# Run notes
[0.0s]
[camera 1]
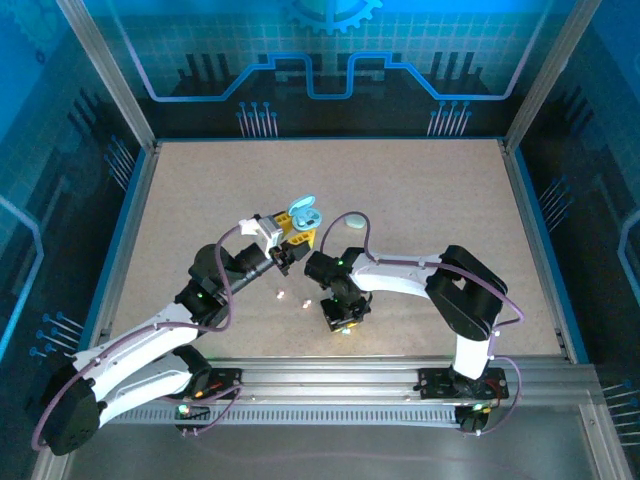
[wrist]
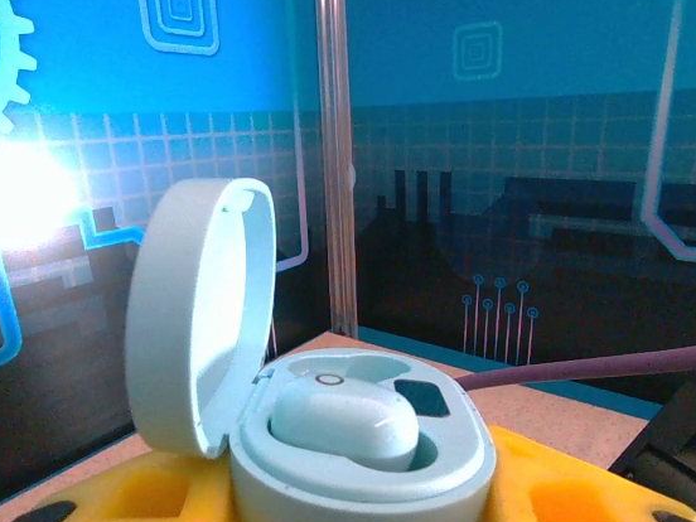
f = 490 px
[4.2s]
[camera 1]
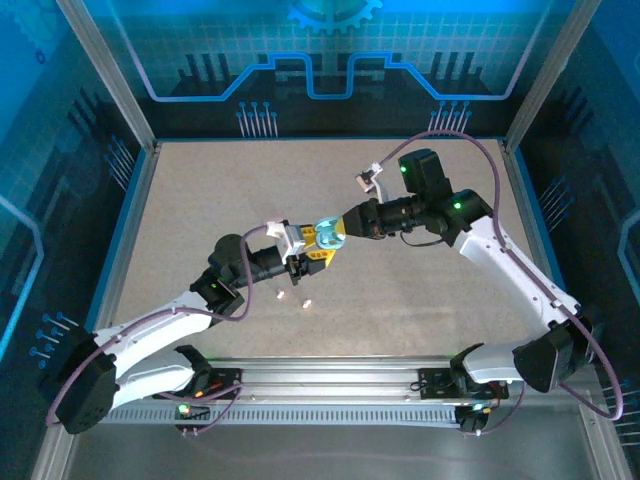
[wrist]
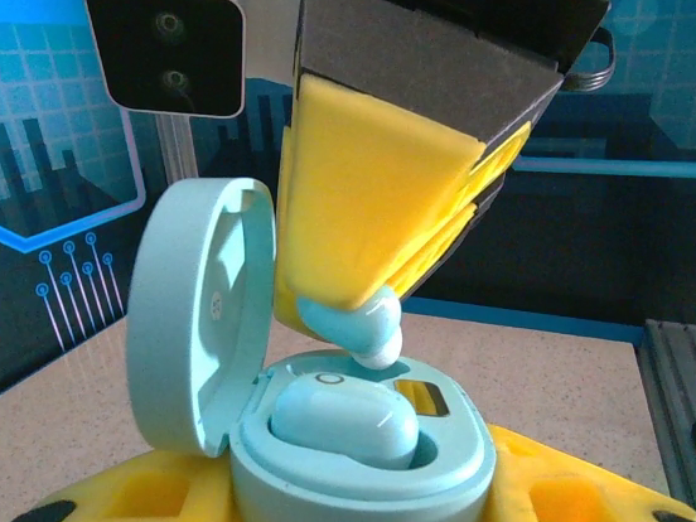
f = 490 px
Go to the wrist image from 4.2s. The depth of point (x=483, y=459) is 6.5cm.
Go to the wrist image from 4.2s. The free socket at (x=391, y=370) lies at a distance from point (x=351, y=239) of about 2.9cm.
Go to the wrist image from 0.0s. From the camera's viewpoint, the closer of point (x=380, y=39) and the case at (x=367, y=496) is the case at (x=367, y=496).
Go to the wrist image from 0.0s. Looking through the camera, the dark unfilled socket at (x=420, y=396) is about 8.2cm away.
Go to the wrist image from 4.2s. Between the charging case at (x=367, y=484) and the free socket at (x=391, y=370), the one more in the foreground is the charging case.
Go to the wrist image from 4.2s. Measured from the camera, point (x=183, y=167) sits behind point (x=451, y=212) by 73.0cm.
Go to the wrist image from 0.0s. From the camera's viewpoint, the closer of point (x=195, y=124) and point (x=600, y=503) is point (x=600, y=503).
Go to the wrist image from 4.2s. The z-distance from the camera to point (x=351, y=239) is 8.6cm.
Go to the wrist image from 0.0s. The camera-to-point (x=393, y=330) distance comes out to 92.6cm.
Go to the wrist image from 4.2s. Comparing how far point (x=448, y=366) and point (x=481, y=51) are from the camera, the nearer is point (x=481, y=51).
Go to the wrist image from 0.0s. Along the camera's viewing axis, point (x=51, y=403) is 57.8cm out.
